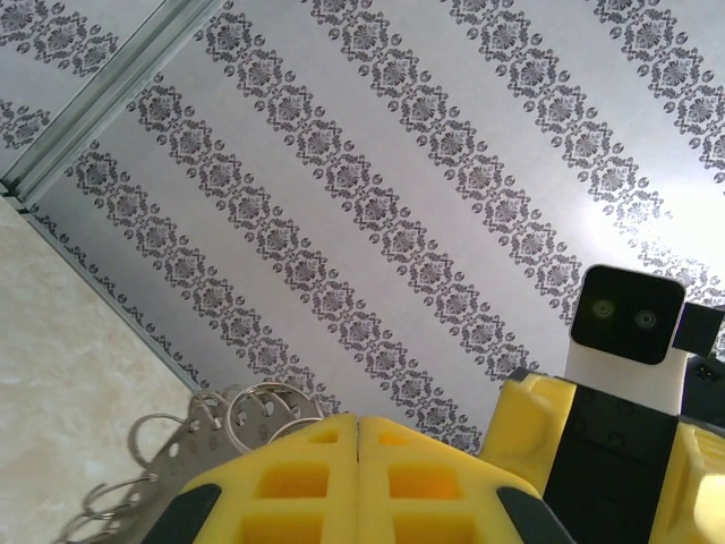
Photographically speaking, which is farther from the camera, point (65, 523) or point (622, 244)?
point (622, 244)

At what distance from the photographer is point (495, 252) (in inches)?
24.66

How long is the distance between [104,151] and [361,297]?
0.419 m

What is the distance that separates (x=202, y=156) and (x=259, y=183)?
88 millimetres

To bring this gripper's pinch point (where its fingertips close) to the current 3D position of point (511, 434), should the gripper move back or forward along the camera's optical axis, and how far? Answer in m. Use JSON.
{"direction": "forward", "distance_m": 0.066}

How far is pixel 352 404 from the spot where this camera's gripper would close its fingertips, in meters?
0.611

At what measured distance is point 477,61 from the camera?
576 millimetres

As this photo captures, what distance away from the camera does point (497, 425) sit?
167mm

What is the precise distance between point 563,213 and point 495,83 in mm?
198

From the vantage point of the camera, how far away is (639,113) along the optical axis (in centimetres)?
57.8

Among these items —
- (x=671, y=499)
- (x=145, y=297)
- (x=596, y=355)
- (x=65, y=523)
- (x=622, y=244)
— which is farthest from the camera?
(x=145, y=297)

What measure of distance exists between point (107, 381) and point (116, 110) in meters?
0.368

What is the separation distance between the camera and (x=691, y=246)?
2.004ft

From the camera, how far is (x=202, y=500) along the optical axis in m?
0.061

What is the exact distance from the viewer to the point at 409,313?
2.135ft

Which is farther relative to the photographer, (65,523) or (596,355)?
(65,523)

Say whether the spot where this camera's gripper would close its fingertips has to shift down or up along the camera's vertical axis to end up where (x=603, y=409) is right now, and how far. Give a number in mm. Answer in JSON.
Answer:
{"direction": "down", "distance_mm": 27}

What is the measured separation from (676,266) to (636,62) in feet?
0.921

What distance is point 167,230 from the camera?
0.643 m

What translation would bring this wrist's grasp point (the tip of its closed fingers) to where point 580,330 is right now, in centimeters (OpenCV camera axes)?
(11.1, -0.7, 12.6)

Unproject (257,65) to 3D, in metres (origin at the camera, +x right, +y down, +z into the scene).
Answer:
(-0.130, -0.281, 0.591)

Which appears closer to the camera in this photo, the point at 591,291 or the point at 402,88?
the point at 591,291

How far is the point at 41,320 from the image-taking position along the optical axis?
1.540 ft

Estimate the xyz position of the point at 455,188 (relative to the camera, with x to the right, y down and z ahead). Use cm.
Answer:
(13.9, -11.9, 61.1)

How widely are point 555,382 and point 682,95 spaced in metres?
0.581

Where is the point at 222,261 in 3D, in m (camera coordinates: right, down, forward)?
(-0.192, -0.021, 0.649)

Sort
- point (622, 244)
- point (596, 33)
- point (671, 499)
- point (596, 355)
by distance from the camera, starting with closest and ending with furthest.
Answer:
point (671, 499)
point (596, 355)
point (596, 33)
point (622, 244)
